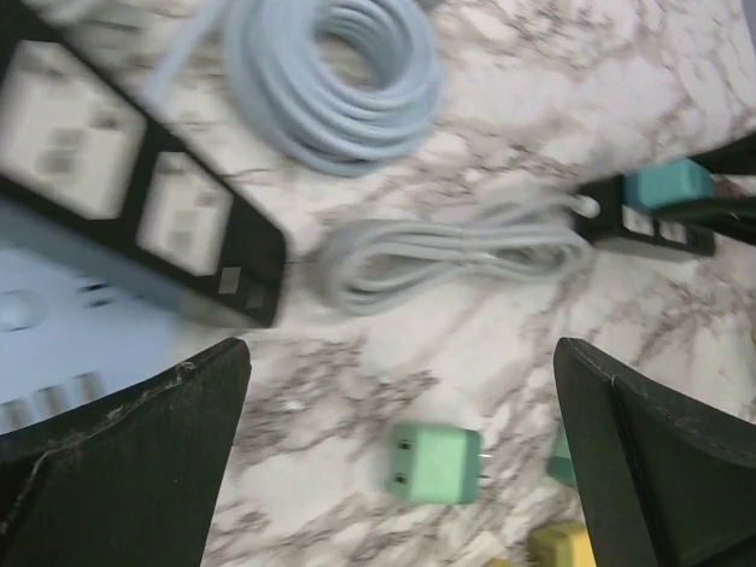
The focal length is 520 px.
Q1. Horizontal position check: is the teal plug at (x=437, y=451) right or left of the black power strip at (x=31, y=129) in the image?
A1. Right.

Q2. The teal plug at (x=437, y=451) stays where it is. Does the black power strip at (x=31, y=129) need to move up or down in the image to get there?
A2. Down.

Q3. I need to know whether the teal plug at (x=437, y=451) is narrow enough for fingers that open to 2 cm. Is it? Return a boolean.
A3. False

Q4. Quick one: is the black power strip at (x=31, y=129) farther from the lens than the teal plug at (x=437, y=451), or closer?
A4. Closer.

